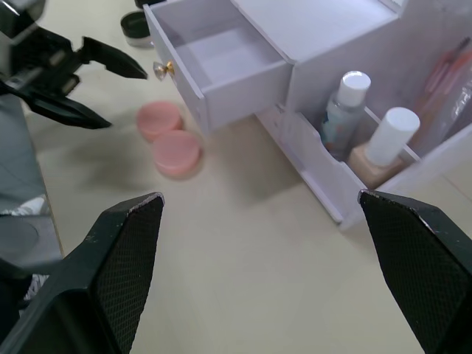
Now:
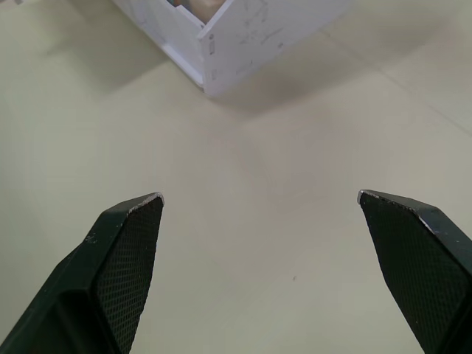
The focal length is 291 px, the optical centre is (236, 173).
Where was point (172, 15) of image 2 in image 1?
[332, 166]
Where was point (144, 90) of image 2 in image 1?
[282, 211]
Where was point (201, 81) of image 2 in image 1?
[339, 217]
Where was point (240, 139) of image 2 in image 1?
[370, 280]
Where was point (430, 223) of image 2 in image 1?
on the gripper
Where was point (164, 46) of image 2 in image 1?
[303, 173]
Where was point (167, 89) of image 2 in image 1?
[302, 214]
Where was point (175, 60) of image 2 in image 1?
[313, 189]
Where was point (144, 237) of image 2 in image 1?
on the gripper
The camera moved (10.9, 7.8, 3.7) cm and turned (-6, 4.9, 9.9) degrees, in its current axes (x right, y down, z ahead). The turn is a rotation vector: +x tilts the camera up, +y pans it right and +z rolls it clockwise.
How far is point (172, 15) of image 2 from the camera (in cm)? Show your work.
Match in image 1: (332, 166)
Lens distortion: small
With the camera's turn undone = (332, 166) rotated by (6, -4.9, -9.9) degrees = (301, 122)
Shift in x = 301 - 172 = 129 px
Pixels from centre = 301 - 236 = 65 px
Depth = (focal length × move right - pixels from centre × move ahead) / shift = (291 × 10.9 - 65 × 3.7) / 129 = (3171.9 - 240.5) / 129 = 2931.4 / 129 = 22.7 cm
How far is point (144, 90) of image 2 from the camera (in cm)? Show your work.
Match in image 1: (282, 211)
Lens distortion: small
With the camera's turn undone = (282, 211) rotated by (6, -4.9, -9.9) degrees = (260, 174)
Shift in x = 260 - 144 = 116 px
Pixels from centre = 260 - 236 = 24 px
Depth = (focal length × move right - pixels from centre × move ahead) / shift = (291 × 10.9 - 24 × 3.7) / 116 = (3171.9 - 88.8) / 116 = 3083.1 / 116 = 26.6 cm
